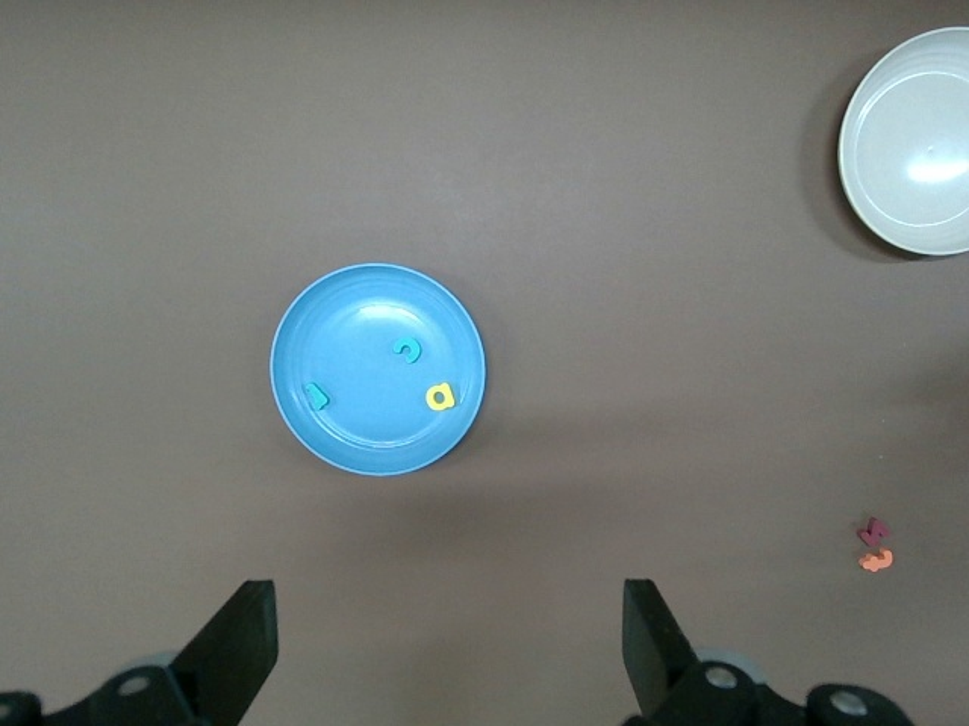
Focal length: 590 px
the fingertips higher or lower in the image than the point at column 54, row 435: lower
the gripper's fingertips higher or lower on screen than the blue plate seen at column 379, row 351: lower
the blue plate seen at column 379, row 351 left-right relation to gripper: left
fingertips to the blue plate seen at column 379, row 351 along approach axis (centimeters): 40.0
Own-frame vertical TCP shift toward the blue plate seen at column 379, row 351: up
